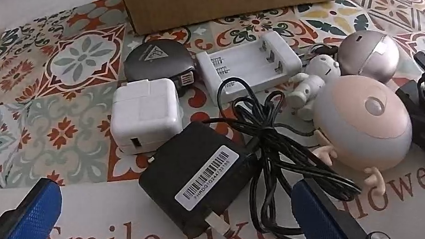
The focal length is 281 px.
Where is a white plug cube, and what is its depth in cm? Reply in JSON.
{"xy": [145, 113], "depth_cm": 18.0}
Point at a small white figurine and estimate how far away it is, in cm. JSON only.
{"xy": [313, 83], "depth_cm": 17.6}
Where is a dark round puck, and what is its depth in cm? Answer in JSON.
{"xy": [159, 61], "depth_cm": 21.6}
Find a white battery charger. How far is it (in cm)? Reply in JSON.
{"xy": [247, 65], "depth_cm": 21.9}
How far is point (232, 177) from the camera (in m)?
0.14
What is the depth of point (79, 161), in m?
0.20
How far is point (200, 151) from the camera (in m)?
0.15
